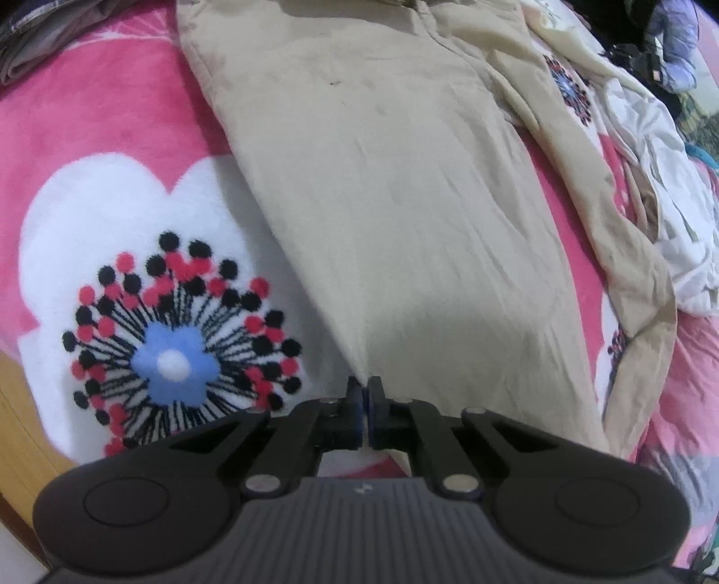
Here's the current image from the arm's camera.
more distant: the spot at <246, 533> or the spot at <384, 119>:
spot at <384, 119>
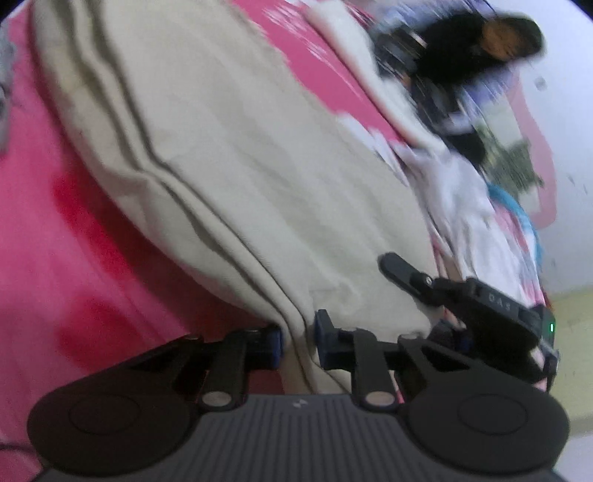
more distant: the spot at <427, 161> or the spot at <117, 301>:
spot at <427, 161>
